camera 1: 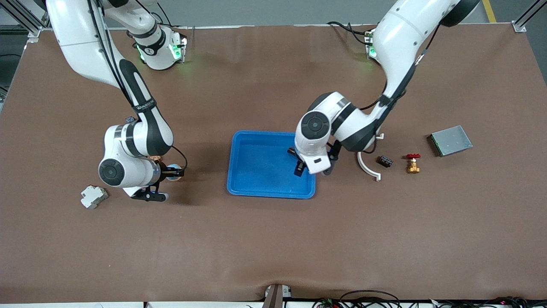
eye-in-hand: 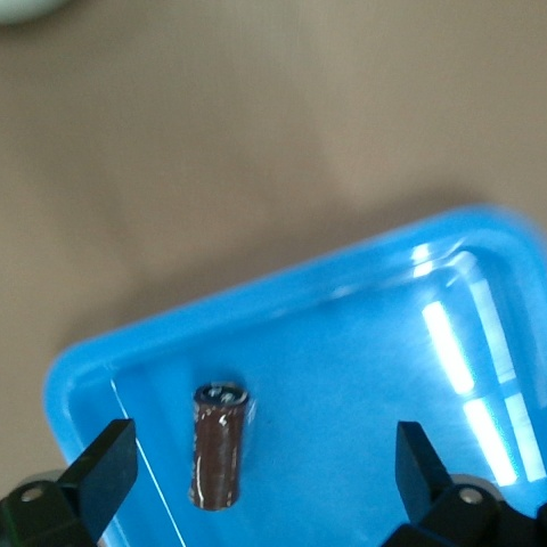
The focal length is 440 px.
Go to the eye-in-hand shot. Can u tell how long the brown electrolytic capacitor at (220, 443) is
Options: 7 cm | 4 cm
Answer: 7 cm
